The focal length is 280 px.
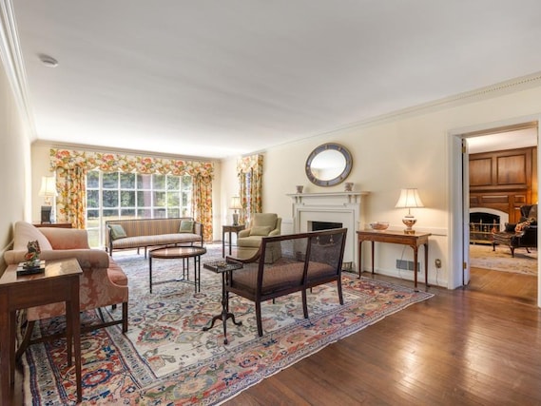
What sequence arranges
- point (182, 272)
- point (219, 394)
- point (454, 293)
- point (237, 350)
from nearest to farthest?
point (219, 394)
point (237, 350)
point (454, 293)
point (182, 272)

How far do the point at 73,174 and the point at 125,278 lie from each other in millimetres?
4792

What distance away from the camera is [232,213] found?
26.2 ft

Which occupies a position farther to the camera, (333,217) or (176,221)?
(176,221)

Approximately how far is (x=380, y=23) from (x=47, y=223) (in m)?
4.84

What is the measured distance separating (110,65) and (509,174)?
8670 mm

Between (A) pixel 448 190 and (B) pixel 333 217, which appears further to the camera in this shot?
(B) pixel 333 217

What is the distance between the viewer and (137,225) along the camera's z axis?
6323 mm

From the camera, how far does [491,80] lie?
3048mm

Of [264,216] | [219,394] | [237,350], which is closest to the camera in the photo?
[219,394]

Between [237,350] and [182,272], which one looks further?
[182,272]

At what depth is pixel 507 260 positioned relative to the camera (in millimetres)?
5455

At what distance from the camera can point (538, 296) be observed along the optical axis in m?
3.04

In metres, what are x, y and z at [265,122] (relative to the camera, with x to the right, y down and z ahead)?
(-0.07, -1.30, 4.58)

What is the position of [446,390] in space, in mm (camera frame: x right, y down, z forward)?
(1079, 1149, 1733)

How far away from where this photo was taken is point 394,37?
223cm

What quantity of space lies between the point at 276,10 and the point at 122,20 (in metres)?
1.10

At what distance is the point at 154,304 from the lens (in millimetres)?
3191

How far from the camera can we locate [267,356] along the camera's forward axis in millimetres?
2129

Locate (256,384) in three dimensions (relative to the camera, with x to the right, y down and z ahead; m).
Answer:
(-0.09, 1.15, 1.80)

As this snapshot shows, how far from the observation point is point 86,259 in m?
2.24

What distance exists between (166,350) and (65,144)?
582 cm

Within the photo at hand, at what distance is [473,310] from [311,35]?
10.3 feet
